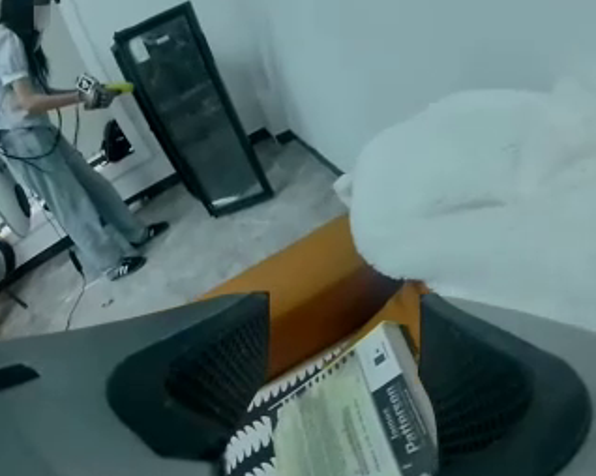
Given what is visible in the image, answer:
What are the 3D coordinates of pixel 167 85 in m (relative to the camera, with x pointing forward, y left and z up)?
(1.141, 0.627, 0.664)

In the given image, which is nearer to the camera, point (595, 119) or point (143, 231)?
point (595, 119)

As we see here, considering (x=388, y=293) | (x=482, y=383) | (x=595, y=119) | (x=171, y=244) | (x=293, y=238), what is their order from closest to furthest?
(x=482, y=383)
(x=595, y=119)
(x=388, y=293)
(x=293, y=238)
(x=171, y=244)

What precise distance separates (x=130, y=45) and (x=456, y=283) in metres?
1.45

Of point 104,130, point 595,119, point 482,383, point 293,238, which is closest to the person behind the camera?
point 482,383

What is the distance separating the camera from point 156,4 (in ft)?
4.36

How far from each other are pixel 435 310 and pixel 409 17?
49.3 cm

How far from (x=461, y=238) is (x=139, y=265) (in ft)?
5.58

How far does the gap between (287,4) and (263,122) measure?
46.87 inches

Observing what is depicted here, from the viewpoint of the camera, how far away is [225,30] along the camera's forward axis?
1.51 m

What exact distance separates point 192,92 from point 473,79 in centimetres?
123.2

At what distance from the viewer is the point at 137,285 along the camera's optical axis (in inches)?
58.53

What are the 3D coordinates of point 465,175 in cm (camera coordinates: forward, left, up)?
(25.6, -17.2, 5.8)

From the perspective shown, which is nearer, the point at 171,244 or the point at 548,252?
the point at 548,252

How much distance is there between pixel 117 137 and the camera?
6.059ft

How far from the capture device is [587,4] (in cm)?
12.2

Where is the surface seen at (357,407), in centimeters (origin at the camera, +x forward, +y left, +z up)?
(29.7, -5.7, -18.5)

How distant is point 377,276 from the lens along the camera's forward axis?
1.397 feet

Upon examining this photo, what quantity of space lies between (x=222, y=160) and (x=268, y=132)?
700 millimetres

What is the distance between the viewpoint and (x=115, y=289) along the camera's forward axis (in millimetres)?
1529

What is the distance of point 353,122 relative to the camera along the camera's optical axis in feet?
2.72

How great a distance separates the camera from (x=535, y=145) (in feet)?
0.68

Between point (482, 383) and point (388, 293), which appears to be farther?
point (388, 293)
